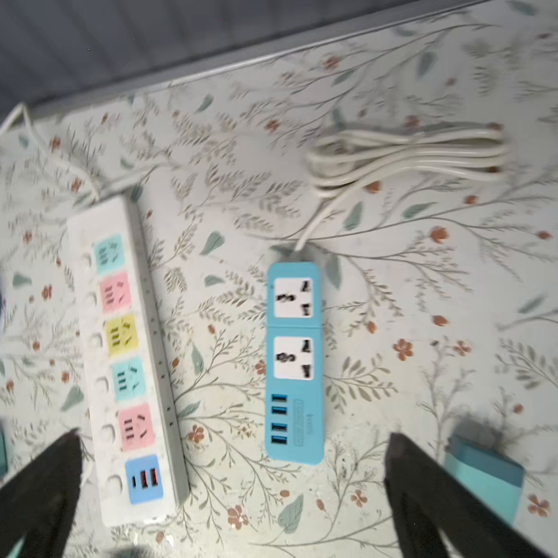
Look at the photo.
If the teal socket block at (490,475) and the blue power strip at (295,419) were packed into a tray keeping their left-to-right order from the photo, which end would the teal socket block at (490,475) go in, right or left? right
Turn this picture upside down. Is the teal socket block at (490,475) then on the right or left of the white power strip at (140,466)? left
If the image were flipped left-to-right, on which side of the white power strip at (140,466) would the blue power strip at (295,419) be, right or left? left
